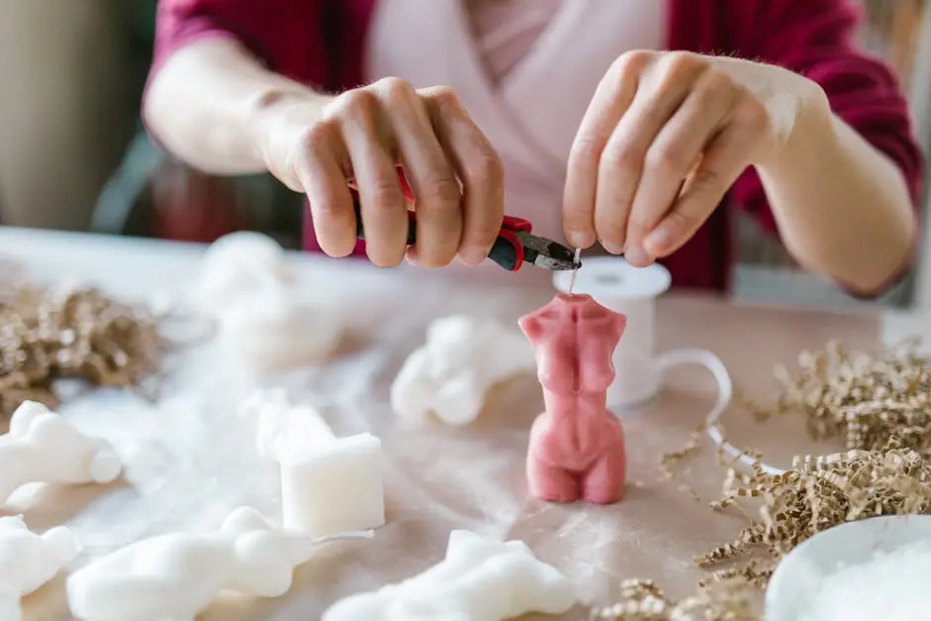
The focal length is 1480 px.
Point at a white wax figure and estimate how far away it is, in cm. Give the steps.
Pixel: (459, 368)
Opposite edges: (392, 408), (520, 333)
Apparent size = sqrt((520 - 392)^2 + (408 - 333)^2) = 148 px
Real size: about 8.0 cm
Distance = focal length * real size / apparent size = 1480 * 8.0 / 148 = 80.0 cm
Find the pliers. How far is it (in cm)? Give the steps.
Pixel: (505, 244)
Opposite edges: (353, 200), (580, 263)
Apparent size = sqrt((580 - 353)^2 + (263 - 200)^2) = 236 px
Real size: about 10.7 cm
Distance = focal length * real size / apparent size = 1480 * 10.7 / 236 = 67.1 cm
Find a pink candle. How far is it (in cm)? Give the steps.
Pixel: (575, 403)
Opposite edges: (571, 296), (577, 498)
Apparent size = sqrt((577 - 571)^2 + (498 - 296)^2) = 202 px
Real size: about 9.4 cm
Distance = focal length * real size / apparent size = 1480 * 9.4 / 202 = 68.9 cm
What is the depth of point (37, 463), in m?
0.700
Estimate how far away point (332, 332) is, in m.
0.872
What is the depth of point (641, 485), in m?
0.715
